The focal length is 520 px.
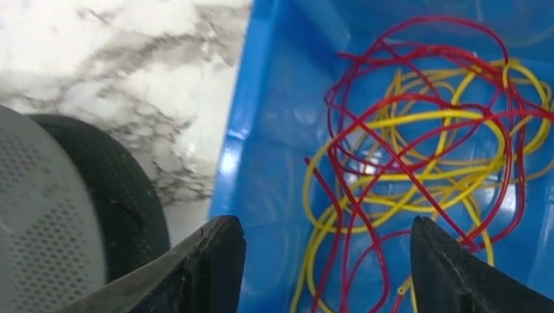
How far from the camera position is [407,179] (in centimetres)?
28.1

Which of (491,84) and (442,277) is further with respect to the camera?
(491,84)

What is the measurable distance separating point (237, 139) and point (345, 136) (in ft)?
0.349

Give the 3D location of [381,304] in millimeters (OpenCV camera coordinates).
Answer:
(58, 82, 281)

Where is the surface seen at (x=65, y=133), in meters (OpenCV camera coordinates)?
(-0.136, -0.015, 0.357)

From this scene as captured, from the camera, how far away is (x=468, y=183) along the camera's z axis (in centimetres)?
27.1

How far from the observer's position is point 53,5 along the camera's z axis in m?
0.372

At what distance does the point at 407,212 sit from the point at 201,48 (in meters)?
0.163

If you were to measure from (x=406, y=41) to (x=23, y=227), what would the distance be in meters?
0.224

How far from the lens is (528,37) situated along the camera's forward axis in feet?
0.753

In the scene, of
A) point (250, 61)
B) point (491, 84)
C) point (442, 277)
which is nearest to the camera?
point (442, 277)

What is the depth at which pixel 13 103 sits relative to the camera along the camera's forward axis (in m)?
0.377

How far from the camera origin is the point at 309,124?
0.870 feet

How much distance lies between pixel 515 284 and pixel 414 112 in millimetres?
203

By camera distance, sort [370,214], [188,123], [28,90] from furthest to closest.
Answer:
[28,90], [188,123], [370,214]

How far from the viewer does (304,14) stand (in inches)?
8.85

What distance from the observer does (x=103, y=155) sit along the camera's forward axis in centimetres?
34.8

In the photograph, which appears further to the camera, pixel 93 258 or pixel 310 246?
pixel 310 246

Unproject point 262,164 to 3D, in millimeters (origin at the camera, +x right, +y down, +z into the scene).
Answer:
(-5, 3, 219)

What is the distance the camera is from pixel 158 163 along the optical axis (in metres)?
0.339

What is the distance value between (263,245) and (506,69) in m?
0.152

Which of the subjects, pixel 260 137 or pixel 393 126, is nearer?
pixel 260 137
